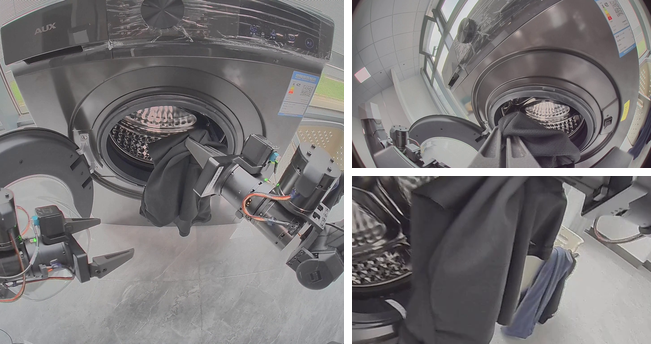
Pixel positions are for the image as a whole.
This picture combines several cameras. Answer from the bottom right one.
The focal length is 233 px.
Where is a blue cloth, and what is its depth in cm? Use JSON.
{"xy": [540, 289], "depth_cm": 74.5}
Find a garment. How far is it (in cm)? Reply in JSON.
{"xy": [469, 250], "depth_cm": 18.5}
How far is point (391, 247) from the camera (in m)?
0.62
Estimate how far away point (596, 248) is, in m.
2.22
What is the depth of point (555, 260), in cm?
71.4
